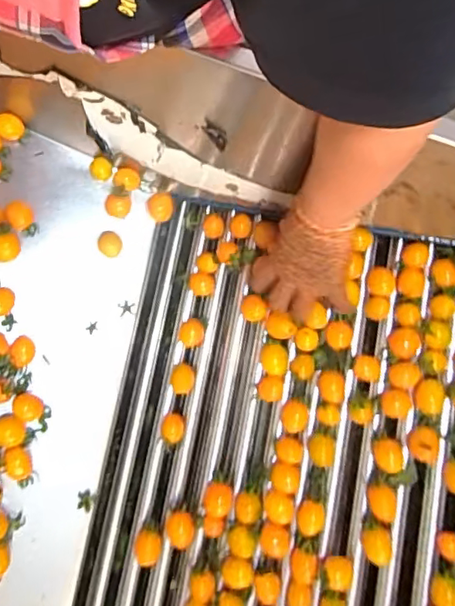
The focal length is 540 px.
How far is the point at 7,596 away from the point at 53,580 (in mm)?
46

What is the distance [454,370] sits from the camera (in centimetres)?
60.9

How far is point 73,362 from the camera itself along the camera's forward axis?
0.59m

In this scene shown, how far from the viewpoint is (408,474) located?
2.004 ft

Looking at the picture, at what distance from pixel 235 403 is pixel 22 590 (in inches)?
11.12

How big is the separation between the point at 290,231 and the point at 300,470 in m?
0.26

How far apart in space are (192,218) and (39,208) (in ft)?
0.61

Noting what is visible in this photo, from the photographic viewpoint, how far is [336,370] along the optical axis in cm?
62.2

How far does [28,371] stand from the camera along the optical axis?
576mm

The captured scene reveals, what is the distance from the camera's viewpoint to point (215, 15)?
0.38 metres

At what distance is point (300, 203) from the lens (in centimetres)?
48.5

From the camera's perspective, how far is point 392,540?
2.002ft

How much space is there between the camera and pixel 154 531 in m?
0.64

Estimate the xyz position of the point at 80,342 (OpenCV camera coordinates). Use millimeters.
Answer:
(-165, 36, 594)

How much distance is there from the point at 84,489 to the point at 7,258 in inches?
10.05

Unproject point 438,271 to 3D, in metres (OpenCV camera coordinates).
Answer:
(0.219, -0.044, 0.617)

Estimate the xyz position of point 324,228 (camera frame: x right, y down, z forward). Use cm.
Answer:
(7.9, -7.1, 47.5)

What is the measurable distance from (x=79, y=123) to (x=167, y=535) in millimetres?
475
